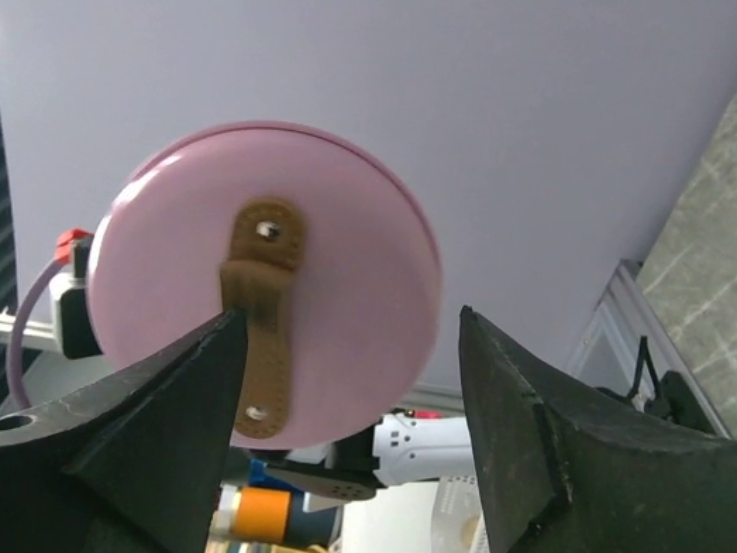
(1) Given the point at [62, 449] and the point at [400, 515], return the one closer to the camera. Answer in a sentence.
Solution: The point at [62, 449] is the nearer one.
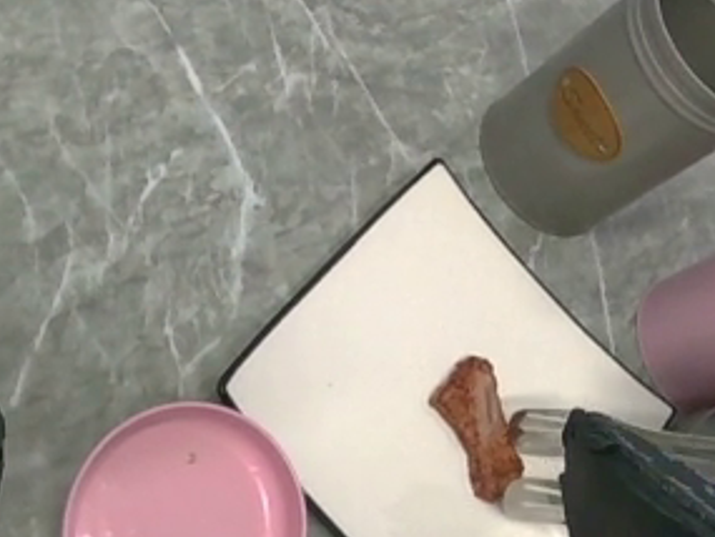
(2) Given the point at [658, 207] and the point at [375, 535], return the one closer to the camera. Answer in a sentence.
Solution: The point at [375, 535] is the nearer one.
